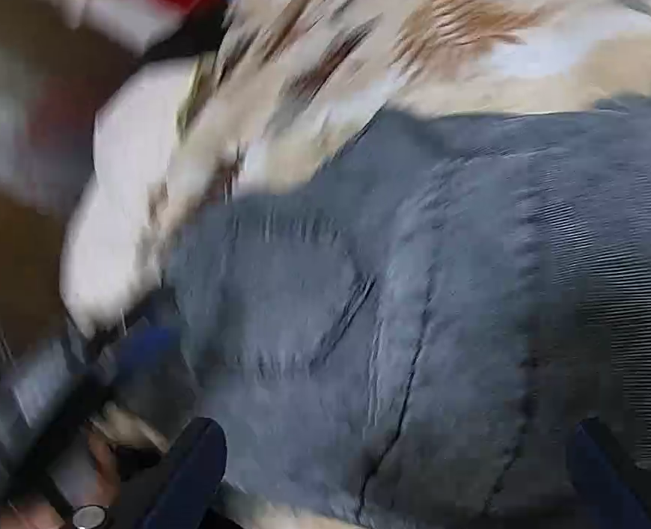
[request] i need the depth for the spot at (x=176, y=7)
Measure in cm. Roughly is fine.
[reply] Around 77 cm.
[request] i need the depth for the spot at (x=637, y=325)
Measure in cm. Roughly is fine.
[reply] Around 13 cm.
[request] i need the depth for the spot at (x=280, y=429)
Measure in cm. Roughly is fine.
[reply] Around 23 cm.
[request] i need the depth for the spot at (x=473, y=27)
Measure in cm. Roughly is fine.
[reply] Around 31 cm.
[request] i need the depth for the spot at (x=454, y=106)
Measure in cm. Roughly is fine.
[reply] Around 28 cm.
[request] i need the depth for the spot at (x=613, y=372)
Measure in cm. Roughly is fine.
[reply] Around 13 cm.
